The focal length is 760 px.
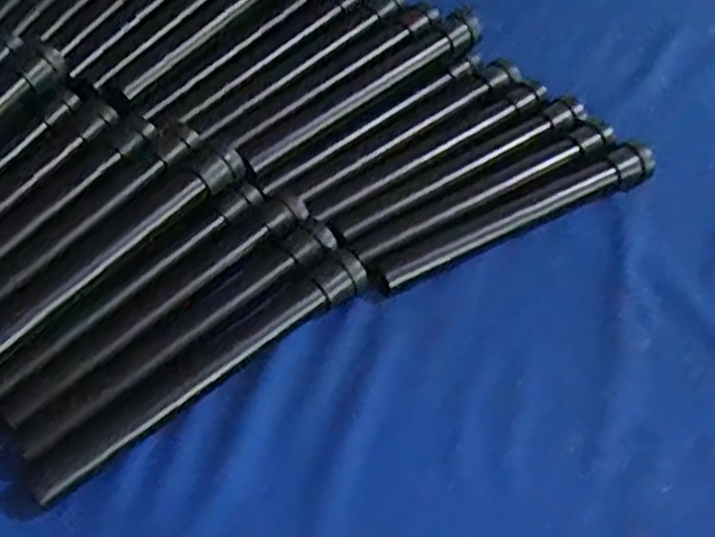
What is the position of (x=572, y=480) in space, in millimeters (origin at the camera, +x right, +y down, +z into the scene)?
(130, 129, 460)

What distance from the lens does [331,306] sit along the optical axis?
525 millimetres

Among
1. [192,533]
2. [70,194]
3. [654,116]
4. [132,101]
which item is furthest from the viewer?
[654,116]

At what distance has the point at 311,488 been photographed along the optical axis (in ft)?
1.488

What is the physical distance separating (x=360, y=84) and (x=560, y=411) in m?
0.310

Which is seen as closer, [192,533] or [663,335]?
[192,533]

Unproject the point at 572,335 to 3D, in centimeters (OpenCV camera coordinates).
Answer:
(14.9, 4.7, 52.7)

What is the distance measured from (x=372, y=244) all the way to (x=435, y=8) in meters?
0.258

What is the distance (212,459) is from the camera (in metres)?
0.460

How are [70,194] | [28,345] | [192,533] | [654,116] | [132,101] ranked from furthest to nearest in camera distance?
1. [654,116]
2. [132,101]
3. [70,194]
4. [28,345]
5. [192,533]

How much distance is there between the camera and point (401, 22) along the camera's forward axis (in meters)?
0.667

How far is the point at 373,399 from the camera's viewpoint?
492 millimetres

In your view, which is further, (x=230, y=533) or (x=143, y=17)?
(x=143, y=17)

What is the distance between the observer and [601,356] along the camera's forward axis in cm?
51.5

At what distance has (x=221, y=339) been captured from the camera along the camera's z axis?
499 mm

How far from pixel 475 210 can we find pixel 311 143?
0.461ft

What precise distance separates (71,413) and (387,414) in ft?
0.641

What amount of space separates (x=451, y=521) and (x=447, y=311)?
149mm

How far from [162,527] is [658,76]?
1.910 feet

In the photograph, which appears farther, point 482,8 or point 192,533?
point 482,8

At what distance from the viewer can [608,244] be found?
1.870 ft

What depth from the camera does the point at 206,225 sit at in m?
0.547

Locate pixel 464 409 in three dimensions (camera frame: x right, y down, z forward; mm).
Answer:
(69, 91, 492)
